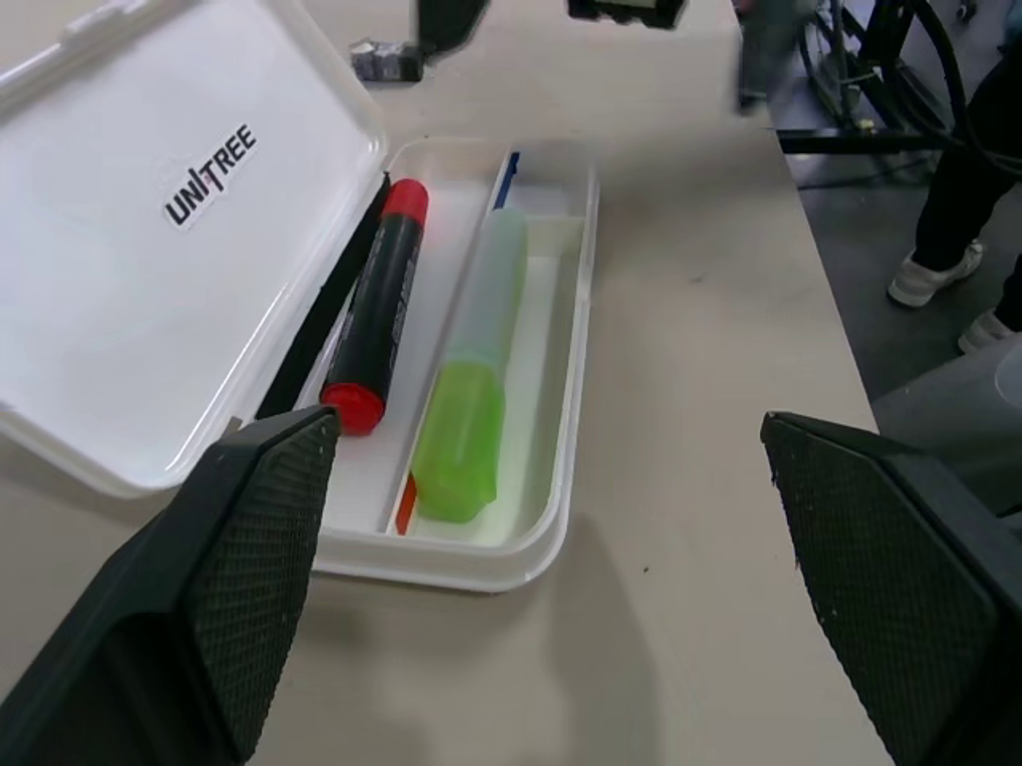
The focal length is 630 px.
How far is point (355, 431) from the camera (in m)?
0.182
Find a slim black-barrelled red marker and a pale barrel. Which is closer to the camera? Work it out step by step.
Slim black-barrelled red marker: pixel (374, 315), depth ≈ 19.5 cm
Pale barrel: pixel (471, 393), depth ≈ 16.8 cm
Depths: 16.8 < 19.5
Closer to the camera: pale barrel
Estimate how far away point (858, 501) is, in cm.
7.6
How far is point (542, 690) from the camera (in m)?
0.133
